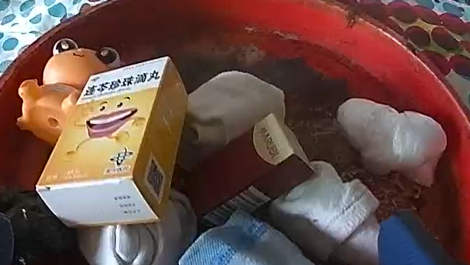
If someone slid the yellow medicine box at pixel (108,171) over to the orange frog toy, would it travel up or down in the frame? Up.
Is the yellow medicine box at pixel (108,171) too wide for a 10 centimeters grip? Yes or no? No.
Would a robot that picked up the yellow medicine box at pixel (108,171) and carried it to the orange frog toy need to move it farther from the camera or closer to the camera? Farther.
